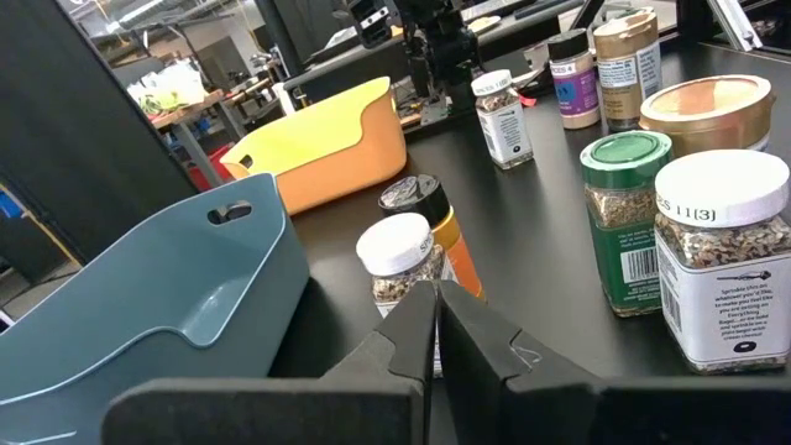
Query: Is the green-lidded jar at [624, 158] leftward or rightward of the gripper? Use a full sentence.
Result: From the hand's current position, the green-lidded jar at [624, 158] is to the right.
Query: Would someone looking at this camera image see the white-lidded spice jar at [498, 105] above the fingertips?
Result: Yes.
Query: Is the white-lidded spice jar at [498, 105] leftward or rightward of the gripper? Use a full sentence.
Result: From the hand's current position, the white-lidded spice jar at [498, 105] is to the right.
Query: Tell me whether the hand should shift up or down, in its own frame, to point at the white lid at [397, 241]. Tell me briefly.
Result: It's down in the gripper's frame.
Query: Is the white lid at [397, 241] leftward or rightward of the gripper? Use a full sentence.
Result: From the hand's current position, the white lid at [397, 241] is to the left.
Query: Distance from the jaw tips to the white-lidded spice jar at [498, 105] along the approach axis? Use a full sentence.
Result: The axial distance from the jaws to the white-lidded spice jar at [498, 105] is 14.8 inches.
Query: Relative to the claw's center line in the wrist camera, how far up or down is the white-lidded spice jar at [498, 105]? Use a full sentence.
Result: The gripper's vertical error to the white-lidded spice jar at [498, 105], expressed in its own frame, is 1.2 inches up.
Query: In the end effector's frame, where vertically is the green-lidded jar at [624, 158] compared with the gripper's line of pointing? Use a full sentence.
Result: Relative to where the jaws point in the wrist view, the green-lidded jar at [624, 158] is 0.7 inches up.
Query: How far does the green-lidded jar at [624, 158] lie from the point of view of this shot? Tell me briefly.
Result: The depth of the green-lidded jar at [624, 158] is 8.1 inches.
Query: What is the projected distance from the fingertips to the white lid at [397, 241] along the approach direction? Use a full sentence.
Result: For the fingertips to be even with the white lid at [397, 241], the arm must advance 4.5 inches.
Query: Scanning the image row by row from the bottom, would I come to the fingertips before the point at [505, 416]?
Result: No.
